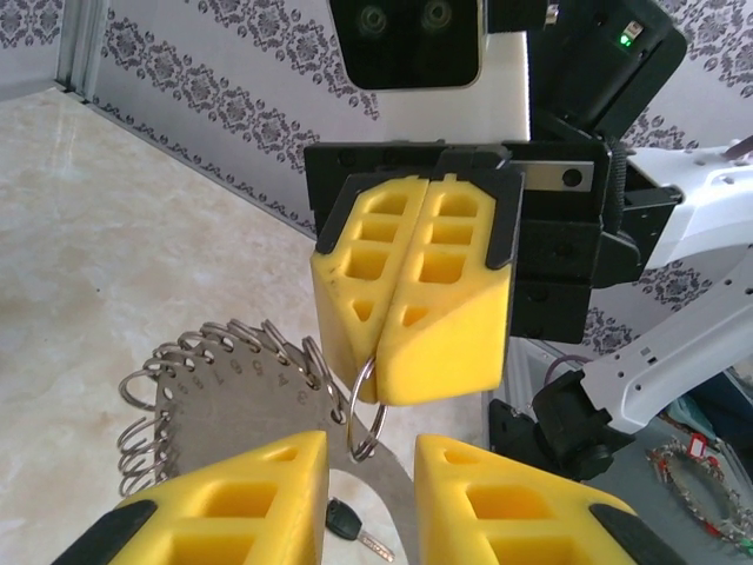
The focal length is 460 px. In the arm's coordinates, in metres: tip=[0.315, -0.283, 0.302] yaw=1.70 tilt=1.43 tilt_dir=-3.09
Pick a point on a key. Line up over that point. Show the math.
Key: at (344, 523)
Going straight down, the gripper lands at: (358, 471)
Gap right in the picture ≈ 0.123 m (measured parallel to the ground, though from here the point appears left of the landing spot)
Gap up in the picture ≈ 0.144 m (measured parallel to the ground, though from here the point appears below the landing spot)
Picture right, in the arm's axes = (cos(yaw), sin(yaw)) = (cos(1.70), sin(1.70)) = (-0.129, 0.992)
Picture up, in the arm's axes = (-sin(yaw), cos(yaw)) = (-0.992, -0.129)
Move = gap right × picture right + gap up × picture up = 0.123 × (-0.129, 0.992) + 0.144 × (-0.992, -0.129) = (-0.159, 0.103) m
New position = tip + move = (0.315, -0.283) + (-0.159, 0.103) = (0.156, -0.180) m
Length of the move = √((-0.159)² + 0.103²) = 0.189 m
Lined up already (within 0.02 m)? 0.189 ≥ 0.02, so no
